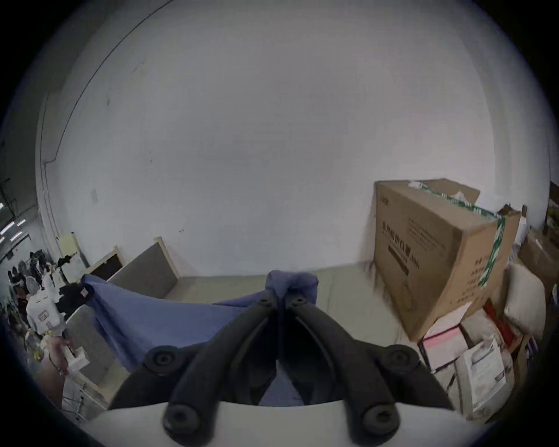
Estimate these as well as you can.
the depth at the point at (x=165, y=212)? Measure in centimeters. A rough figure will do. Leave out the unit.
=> 101
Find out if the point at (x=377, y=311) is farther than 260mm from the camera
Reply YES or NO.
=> YES
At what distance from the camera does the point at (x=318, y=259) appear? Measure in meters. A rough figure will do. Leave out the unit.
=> 0.99
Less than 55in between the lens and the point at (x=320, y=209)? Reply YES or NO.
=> YES
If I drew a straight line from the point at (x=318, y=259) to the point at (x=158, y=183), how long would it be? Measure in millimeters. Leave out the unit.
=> 1190
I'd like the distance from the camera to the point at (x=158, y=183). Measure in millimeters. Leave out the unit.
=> 927
